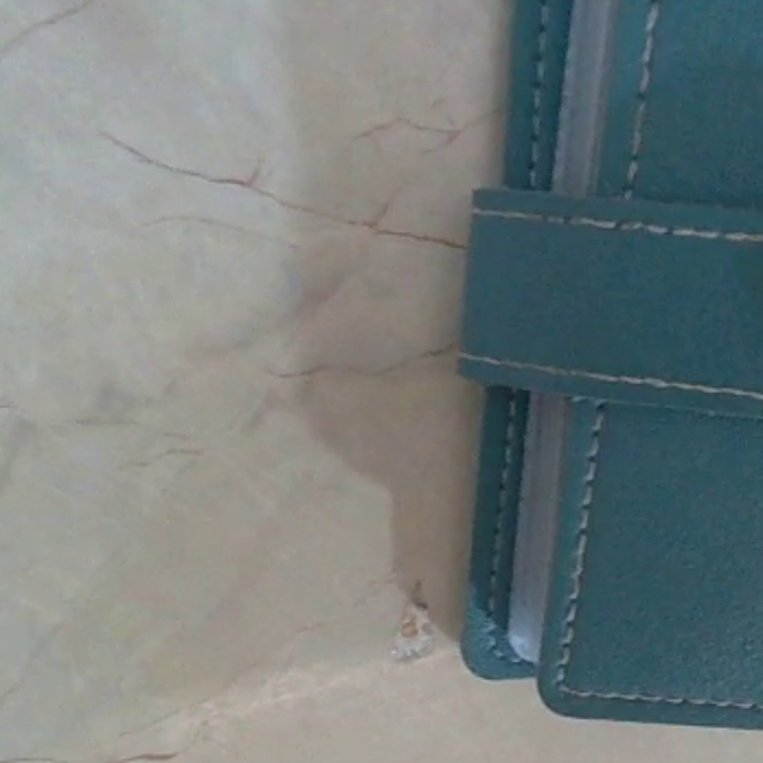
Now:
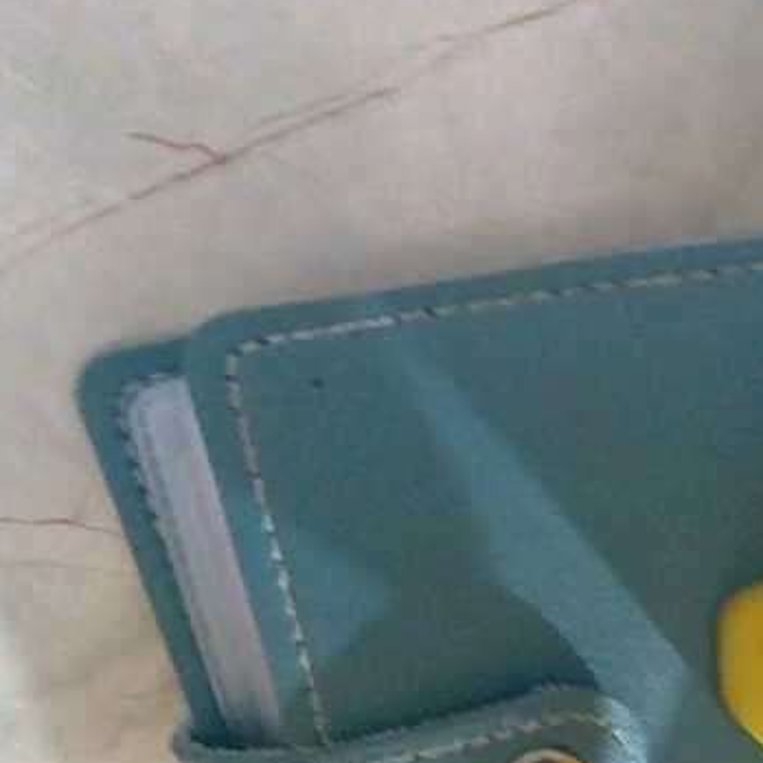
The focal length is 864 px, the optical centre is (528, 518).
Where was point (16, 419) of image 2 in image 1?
[212, 75]
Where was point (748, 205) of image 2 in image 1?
out of view
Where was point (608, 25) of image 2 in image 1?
out of view
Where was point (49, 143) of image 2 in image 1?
out of view
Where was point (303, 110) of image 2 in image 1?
out of view
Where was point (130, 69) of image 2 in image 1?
out of view
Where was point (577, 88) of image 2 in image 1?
out of view
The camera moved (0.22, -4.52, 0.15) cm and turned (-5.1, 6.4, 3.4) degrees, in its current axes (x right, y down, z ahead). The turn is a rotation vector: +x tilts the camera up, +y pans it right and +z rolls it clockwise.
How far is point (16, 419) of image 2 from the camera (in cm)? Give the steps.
In image 1: (212, 75)
Lens distortion: small
Without the rotation = (212, 75) rotated by (5.1, -6.4, -3.4) degrees = (45, -29)
Disparity in y = -29 - 419 = -448 px
Pixels from centre = -29 - 518 = -547 px
Depth = (focal length · move down - pixels from centre · move ahead) / disparity = (864 · (-4.52) - (-547) · 0.15) / (-448) = (-3905.28 - (-82.05)) / (-448) = -3823.23 / (-448) = 8.5 cm
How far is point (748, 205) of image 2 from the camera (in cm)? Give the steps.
In image 1: out of view, so can't triangulate
Depth by eye ≈ 9.9 cm
